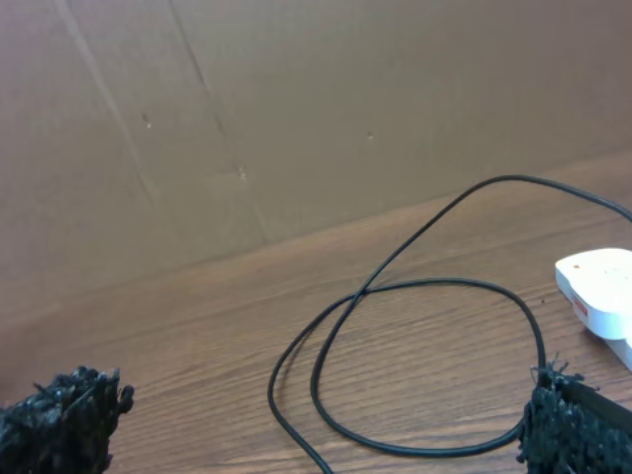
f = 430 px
Comparing point (457, 102) and point (598, 339), the more distant object is point (457, 102).
Comparing point (112, 329) and point (191, 248), the more distant object is point (191, 248).
Comparing point (507, 312) and point (171, 107), the more distant object is point (171, 107).
Comparing point (616, 436) and the brown cardboard wall at (303, 119), the more distant object is the brown cardboard wall at (303, 119).
The Euclidean distance from point (598, 339) to the brown cardboard wall at (303, 119) measures 42.9 cm.
The actual distance between point (507, 312) and point (112, 329) is close to 49.6 cm.
